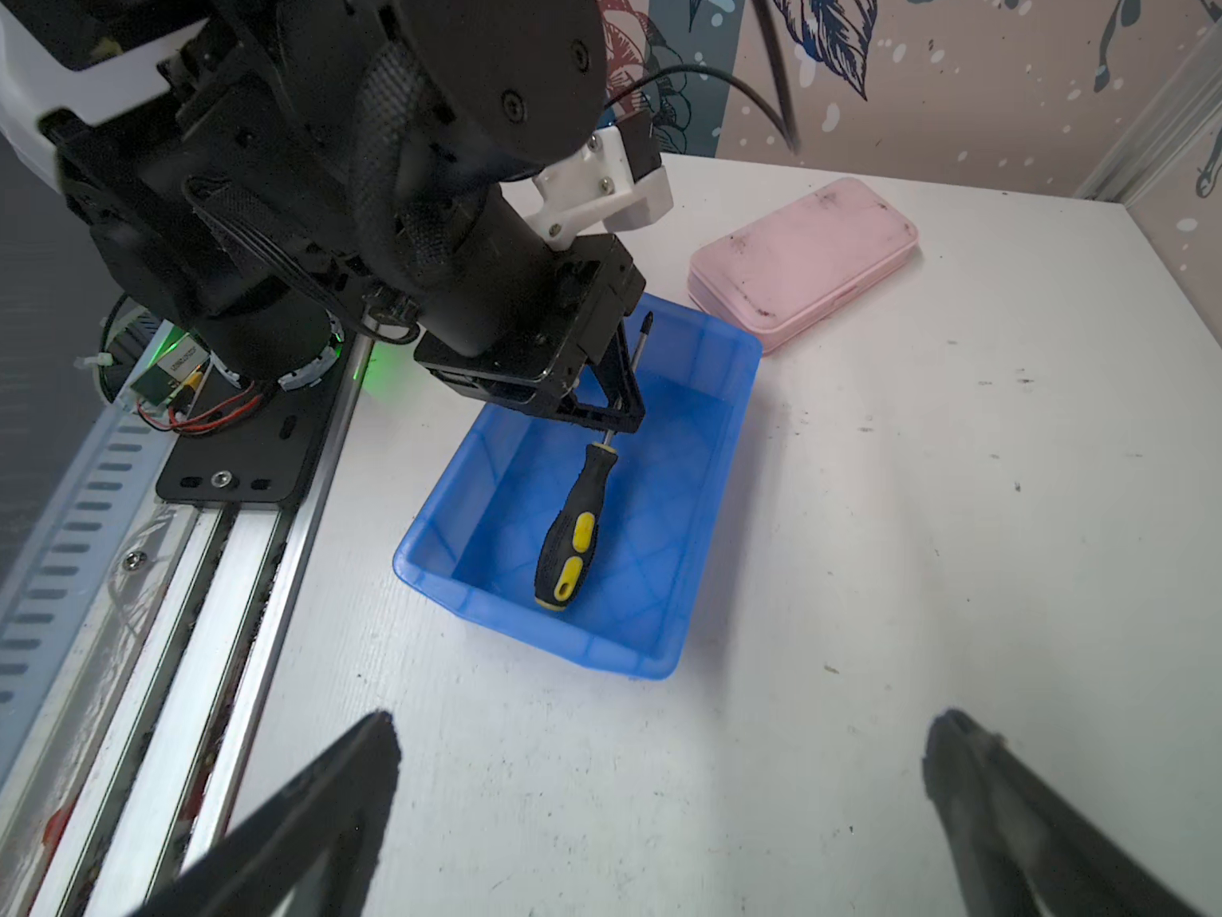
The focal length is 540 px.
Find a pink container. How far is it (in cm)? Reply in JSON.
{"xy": [777, 273], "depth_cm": 40.6}
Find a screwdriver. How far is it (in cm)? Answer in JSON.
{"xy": [569, 543], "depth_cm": 28.3}
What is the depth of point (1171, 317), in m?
0.493
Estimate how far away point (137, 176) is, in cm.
21.3
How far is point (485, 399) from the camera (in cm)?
24.0
